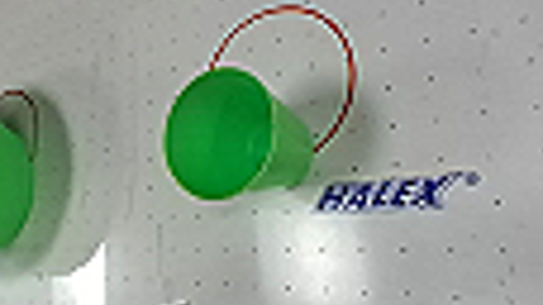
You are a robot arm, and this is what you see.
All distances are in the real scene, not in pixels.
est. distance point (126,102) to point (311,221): 21.9 cm
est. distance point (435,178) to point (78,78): 36.5 cm
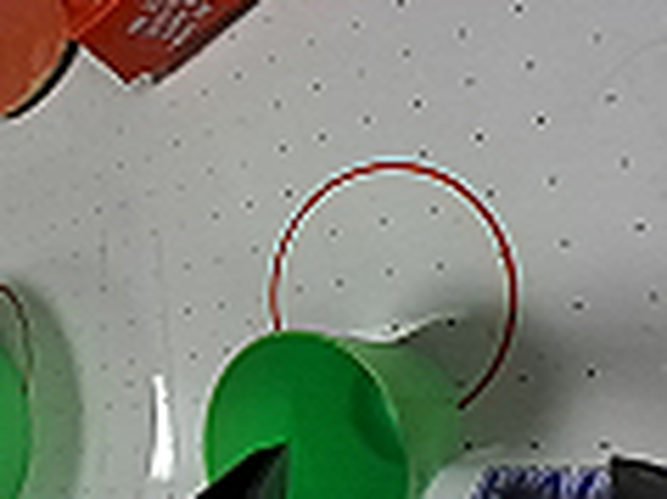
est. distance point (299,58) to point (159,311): 17.2 cm
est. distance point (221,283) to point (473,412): 15.6 cm
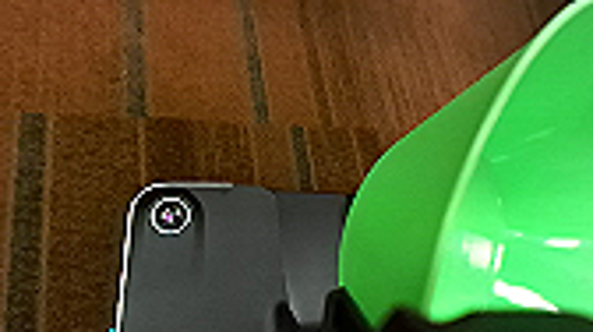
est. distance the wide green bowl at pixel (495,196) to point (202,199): 40.7 cm
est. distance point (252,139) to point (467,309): 75.4 cm
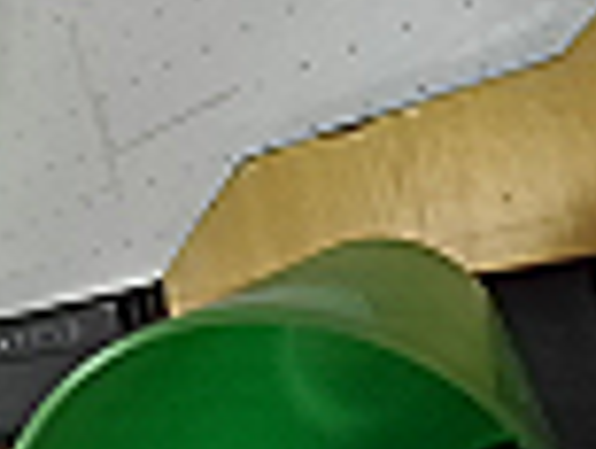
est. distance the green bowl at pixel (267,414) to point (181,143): 18.2 cm
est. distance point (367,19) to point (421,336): 18.3 cm
